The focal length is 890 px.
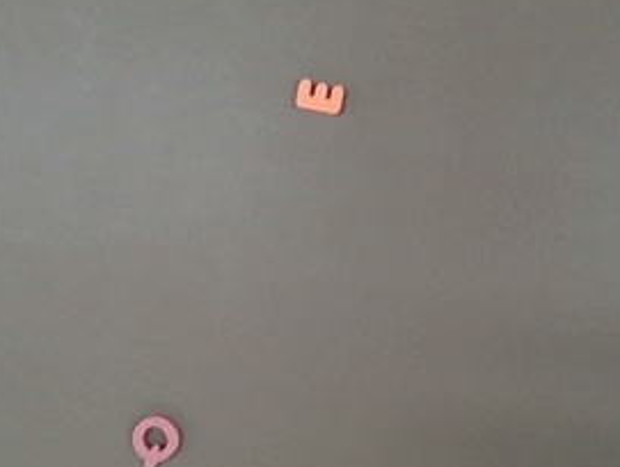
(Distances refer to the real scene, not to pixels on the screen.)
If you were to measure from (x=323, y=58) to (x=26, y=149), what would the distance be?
225 mm

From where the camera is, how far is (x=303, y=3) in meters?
0.631

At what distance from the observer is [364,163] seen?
0.631 m

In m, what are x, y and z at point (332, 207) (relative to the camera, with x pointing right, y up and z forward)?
(0.016, 0.019, 0.633)

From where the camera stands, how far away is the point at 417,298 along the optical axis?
0.631 meters

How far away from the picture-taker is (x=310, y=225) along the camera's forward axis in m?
0.634

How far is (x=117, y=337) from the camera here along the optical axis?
0.644m

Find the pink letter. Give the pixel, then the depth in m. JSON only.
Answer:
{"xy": [159, 445], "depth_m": 0.640}

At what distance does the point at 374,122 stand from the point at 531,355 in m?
0.200

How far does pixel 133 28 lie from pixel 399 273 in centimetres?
25.9

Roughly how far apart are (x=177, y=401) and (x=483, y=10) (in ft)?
1.165

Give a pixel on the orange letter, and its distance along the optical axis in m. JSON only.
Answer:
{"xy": [316, 97], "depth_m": 0.627}

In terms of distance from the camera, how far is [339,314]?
2.082ft

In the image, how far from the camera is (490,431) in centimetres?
63.0

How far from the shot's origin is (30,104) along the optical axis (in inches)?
25.30

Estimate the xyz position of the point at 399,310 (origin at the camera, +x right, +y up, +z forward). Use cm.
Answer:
(6.4, -5.4, 63.2)
